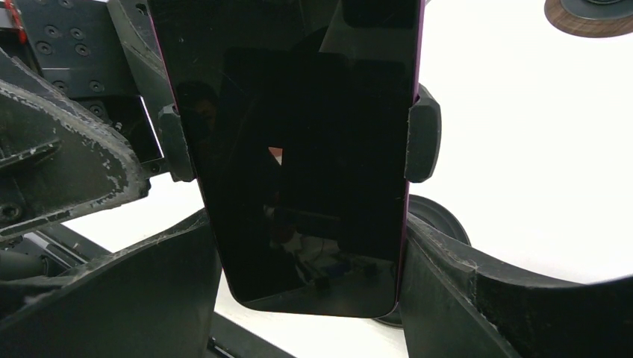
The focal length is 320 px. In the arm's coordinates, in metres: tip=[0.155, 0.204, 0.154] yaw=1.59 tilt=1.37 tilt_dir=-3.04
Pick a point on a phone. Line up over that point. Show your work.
Phone: pixel (293, 70)
Where the gripper would land: (308, 216)
Offset right in the picture ~ 0.023 m (as if seen from straight overhead; perspective puts the point's pixel left of the landing spot)
Offset up in the picture ~ 0.015 m
Picture right, in the arm's axes = (cos(yaw), sin(yaw)) = (cos(1.59), sin(1.59)) = (-0.019, 1.000)
Picture up, in the arm's axes = (-sin(yaw), cos(yaw)) = (-1.000, -0.019)
Move = offset right * picture right + offset up * picture up = 0.023 * (-0.019, 1.000) + 0.015 * (-1.000, -0.019) = (-0.015, 0.023) m
Goal = tip + move = (0.155, 0.204) + (-0.015, 0.023) = (0.140, 0.227) m
Length of the move = sqrt((-0.015)**2 + 0.023**2) = 0.027 m
Lined up before moving (within 0.02 m)? 0.027 >= 0.02, so no
